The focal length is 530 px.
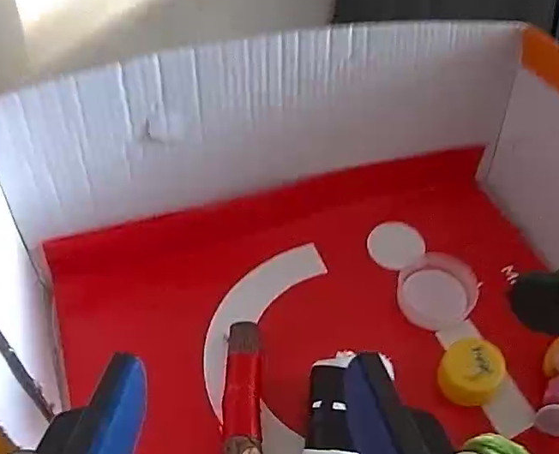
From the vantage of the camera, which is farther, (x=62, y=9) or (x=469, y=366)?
(x=62, y=9)

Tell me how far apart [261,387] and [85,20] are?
1121 mm

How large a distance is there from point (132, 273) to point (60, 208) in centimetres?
5.1

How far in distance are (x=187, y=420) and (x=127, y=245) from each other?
0.301 ft

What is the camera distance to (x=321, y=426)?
186mm

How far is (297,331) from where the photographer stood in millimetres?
242

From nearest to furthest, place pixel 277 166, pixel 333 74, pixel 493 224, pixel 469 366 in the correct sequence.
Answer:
pixel 469 366 → pixel 333 74 → pixel 277 166 → pixel 493 224

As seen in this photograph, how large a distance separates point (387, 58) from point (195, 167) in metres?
0.107

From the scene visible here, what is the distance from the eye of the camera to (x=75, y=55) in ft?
3.739

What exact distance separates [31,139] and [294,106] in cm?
12.1

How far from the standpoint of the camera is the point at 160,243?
258 mm

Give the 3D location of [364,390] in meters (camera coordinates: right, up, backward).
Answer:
(0.018, -0.033, -0.102)

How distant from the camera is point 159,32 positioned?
46.56 inches

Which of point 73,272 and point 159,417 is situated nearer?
point 159,417

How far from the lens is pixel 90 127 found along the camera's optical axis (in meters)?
0.210

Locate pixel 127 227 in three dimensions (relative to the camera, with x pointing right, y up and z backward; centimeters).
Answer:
(-7.3, 0.0, -24.6)

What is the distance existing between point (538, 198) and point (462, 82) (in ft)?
0.260

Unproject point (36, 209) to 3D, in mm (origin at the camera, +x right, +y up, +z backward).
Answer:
(-110, 8, -221)

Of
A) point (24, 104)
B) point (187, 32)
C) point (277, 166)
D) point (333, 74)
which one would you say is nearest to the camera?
point (24, 104)

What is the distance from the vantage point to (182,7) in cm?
116.2

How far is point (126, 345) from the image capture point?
229 millimetres

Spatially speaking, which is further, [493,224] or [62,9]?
[62,9]

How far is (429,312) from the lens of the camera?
24.7 cm
